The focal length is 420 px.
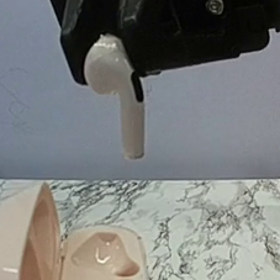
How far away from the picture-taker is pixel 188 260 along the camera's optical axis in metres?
0.545

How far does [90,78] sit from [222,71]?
71.8 centimetres

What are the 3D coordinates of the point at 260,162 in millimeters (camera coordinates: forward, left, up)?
(822, -245, -45)

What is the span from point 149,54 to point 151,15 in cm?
1.1

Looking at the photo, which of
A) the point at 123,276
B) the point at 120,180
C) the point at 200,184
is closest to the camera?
the point at 123,276

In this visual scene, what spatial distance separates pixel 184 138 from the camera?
0.848 m

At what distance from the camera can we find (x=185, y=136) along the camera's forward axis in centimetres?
84.7

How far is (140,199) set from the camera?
748 mm

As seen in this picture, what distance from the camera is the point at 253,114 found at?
79.8 centimetres

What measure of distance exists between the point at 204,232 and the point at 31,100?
50.7 cm

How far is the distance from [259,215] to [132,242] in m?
0.582

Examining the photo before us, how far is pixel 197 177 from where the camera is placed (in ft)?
2.834

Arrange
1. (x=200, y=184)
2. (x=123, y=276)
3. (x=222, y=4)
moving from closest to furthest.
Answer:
(x=123, y=276) < (x=222, y=4) < (x=200, y=184)

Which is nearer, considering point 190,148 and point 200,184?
point 200,184

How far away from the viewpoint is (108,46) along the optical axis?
10.3cm

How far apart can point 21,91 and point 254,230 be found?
0.590 meters

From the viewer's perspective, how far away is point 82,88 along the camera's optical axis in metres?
0.872

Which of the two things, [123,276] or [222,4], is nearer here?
[123,276]

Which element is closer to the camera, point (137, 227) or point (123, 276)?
point (123, 276)

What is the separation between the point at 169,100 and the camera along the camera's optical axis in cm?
83.3

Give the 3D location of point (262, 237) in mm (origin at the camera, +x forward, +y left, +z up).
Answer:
(576, -178, -140)

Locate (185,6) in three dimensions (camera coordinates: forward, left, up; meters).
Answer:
(0.150, -0.018, 0.049)

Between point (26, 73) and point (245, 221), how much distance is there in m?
0.566
